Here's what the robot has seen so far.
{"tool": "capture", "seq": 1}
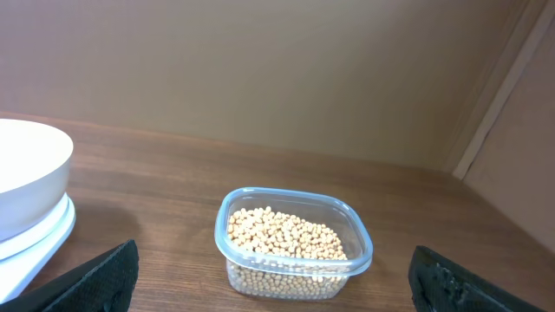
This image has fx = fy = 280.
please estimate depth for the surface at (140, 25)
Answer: about 51.6 cm
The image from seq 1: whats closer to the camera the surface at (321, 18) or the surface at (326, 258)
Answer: the surface at (326, 258)
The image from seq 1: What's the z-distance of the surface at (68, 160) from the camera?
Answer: about 27.9 cm
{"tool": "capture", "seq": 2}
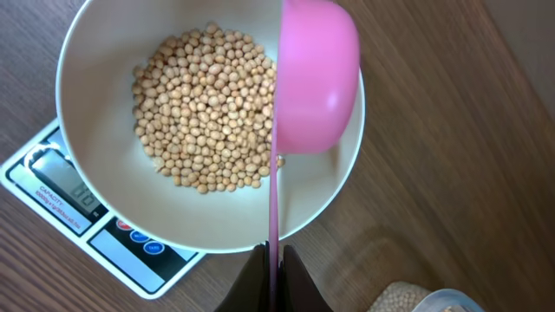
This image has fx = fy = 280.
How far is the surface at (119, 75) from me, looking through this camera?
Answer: about 18.0 cm
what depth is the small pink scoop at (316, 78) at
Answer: about 10.8 cm
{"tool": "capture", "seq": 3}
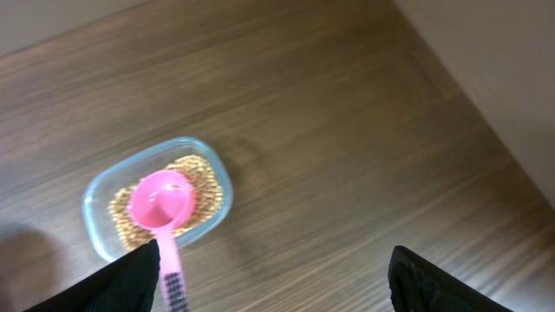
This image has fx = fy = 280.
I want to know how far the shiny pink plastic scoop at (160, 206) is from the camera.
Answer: about 34.1 cm
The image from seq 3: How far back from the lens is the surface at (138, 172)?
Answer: about 34.8 cm
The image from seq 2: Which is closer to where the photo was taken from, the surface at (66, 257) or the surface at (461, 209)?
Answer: the surface at (66, 257)
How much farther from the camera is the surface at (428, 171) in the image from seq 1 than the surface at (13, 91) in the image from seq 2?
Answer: 48.2 cm
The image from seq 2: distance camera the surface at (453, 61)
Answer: about 33.0 cm
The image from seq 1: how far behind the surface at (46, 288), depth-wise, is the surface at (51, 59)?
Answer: about 46.9 cm
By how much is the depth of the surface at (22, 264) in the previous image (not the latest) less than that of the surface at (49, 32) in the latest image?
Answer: 23.8 cm
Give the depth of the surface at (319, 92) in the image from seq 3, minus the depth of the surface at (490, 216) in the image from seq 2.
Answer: 8.8 cm
